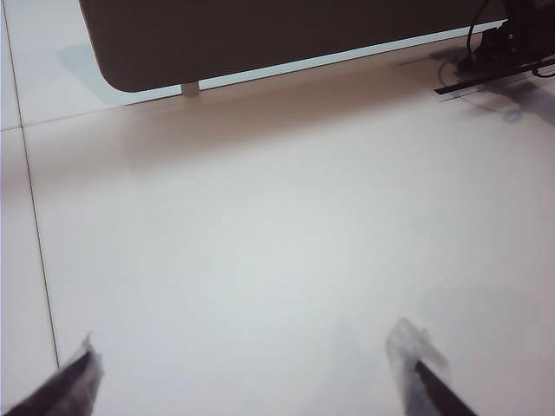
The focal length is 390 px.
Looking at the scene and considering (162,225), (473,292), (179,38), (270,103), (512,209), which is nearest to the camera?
(473,292)

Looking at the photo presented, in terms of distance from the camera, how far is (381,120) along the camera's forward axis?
0.51 metres

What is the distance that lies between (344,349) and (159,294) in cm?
15.3

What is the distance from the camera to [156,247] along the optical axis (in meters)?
0.35

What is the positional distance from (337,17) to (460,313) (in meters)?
0.41

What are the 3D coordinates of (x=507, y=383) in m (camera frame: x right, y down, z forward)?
(0.163, 0.127, 0.288)

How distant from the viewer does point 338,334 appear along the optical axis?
1.004 feet

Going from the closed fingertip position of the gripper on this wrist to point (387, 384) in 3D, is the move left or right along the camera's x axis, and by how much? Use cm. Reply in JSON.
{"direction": "right", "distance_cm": 8.2}

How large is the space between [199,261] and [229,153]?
150 mm

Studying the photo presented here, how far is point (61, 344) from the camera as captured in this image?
28.9 centimetres

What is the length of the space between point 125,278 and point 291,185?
186 mm

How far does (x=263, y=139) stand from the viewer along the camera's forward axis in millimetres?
471

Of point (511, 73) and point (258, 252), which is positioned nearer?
point (258, 252)

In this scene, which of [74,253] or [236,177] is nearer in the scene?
[74,253]

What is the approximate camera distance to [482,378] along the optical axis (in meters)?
0.29

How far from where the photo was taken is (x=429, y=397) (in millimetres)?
82

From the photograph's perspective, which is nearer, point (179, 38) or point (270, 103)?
point (179, 38)

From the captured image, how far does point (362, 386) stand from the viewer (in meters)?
0.28

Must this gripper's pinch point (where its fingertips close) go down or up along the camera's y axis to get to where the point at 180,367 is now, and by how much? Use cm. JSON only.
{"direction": "down", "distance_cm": 7.5}

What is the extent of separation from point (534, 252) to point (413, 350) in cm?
17.1

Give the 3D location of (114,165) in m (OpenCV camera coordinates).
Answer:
(-0.184, -0.047, 0.425)

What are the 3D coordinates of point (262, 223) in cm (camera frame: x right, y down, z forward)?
(-2.2, 1.4, 38.0)

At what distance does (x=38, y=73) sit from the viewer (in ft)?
1.78

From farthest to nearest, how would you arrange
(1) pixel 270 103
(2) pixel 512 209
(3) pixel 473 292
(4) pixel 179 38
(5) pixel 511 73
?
1. (5) pixel 511 73
2. (1) pixel 270 103
3. (4) pixel 179 38
4. (2) pixel 512 209
5. (3) pixel 473 292

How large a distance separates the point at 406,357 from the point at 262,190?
20.8cm

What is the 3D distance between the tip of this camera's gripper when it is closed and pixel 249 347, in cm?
21.1

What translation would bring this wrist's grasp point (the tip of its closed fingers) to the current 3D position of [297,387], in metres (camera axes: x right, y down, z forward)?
(0.018, 0.088, 0.182)
